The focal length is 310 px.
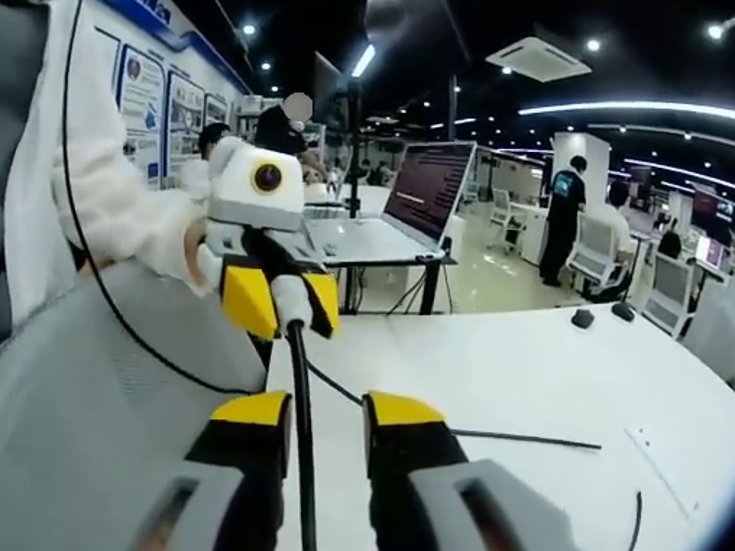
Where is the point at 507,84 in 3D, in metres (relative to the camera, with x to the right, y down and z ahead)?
(2.182, -2.767, 3.548)

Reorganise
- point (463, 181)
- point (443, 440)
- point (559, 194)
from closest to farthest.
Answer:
point (443, 440) → point (463, 181) → point (559, 194)

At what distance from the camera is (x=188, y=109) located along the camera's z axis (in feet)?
7.492

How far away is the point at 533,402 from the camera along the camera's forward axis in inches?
16.69

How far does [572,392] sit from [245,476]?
586 millimetres

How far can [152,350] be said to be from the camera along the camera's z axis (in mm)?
238

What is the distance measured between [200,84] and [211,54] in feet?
1.595

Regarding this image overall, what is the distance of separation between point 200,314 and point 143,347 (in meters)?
0.109

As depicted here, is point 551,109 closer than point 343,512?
No

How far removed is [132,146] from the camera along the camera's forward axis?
152.2 centimetres

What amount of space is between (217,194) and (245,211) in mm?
25

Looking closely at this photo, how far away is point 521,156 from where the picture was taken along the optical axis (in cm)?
504.9

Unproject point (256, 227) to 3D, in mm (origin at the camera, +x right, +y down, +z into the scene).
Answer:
(-85, -37, 223)

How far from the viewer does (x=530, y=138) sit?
4.973m

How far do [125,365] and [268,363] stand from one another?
0.287 meters

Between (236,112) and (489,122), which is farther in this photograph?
(489,122)

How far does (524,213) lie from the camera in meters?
3.961

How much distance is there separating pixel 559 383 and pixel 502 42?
10.144ft

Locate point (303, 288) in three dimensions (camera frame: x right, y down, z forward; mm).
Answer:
(-36, 8, 170)

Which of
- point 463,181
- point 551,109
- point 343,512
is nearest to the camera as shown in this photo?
point 343,512

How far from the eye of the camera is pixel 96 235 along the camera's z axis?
21.9cm

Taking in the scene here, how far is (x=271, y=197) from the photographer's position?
0.221m
